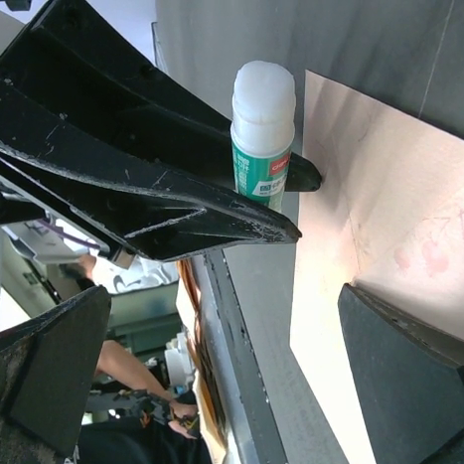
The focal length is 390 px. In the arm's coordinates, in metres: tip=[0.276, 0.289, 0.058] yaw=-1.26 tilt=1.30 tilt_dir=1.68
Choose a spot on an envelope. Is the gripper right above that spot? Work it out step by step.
Envelope: at (423, 219)
Spot straight below the gripper: (337, 271)
Gap right in the image ≈ 0.033 m
Gap up in the image ≈ 0.049 m
Image right, in the arm's axes = (cos(yaw), sin(yaw)) = (cos(-1.26), sin(-1.26)) = (0.306, -0.952)
Image up, in the arm's axes = (-sin(yaw), cos(yaw)) = (0.952, 0.306)
Move = gap right × image right + gap up × image up = 0.033 × (0.306, -0.952) + 0.049 × (0.952, 0.306) = (0.057, -0.016) m
New position = tip + move = (0.276, 0.289) + (0.057, -0.016) = (0.333, 0.273) m
Length of the move = √(0.057² + (-0.016)²) = 0.059 m
Lined up (within 0.02 m)? 0.059 ≥ 0.02, so no
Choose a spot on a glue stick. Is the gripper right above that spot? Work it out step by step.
Glue stick: at (264, 99)
Spot straight below the gripper: (337, 271)
Gap right in the image ≈ 0.005 m, after correcting for the viewing angle (in raw pixels, the point is left of the landing spot)
Gap up in the image ≈ 0.075 m
Image right, in the arm's axes = (cos(yaw), sin(yaw)) = (cos(-1.26), sin(-1.26)) = (0.306, -0.952)
Image up, in the arm's axes = (-sin(yaw), cos(yaw)) = (0.952, 0.306)
Move = gap right × image right + gap up × image up = 0.005 × (0.306, -0.952) + 0.075 × (0.952, 0.306) = (0.073, 0.018) m
New position = tip + move = (0.276, 0.289) + (0.073, 0.018) = (0.349, 0.307) m
Length of the move = √(0.073² + 0.018²) = 0.075 m
Lined up (within 0.02 m)? 0.075 ≥ 0.02, so no
